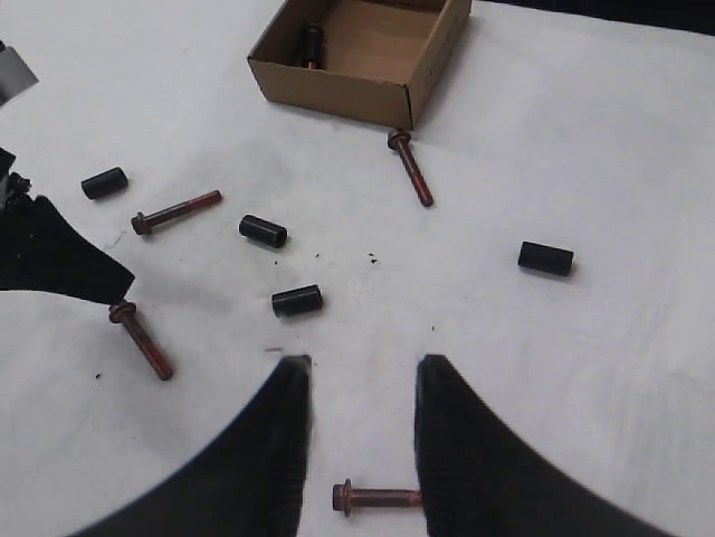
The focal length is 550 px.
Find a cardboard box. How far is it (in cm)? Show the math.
Pixel: (336, 94)
Opposite edges: (249, 66), (446, 66)
Size in pixels = 446 - 249 = 197 px
True size: about 17.3 cm
Distance from the camera = focal length * true size / size in pixels = 550 * 17.3 / 197 = 48.3 cm
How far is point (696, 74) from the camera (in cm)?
44.8
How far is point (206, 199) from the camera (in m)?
0.46
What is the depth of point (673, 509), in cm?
30.8
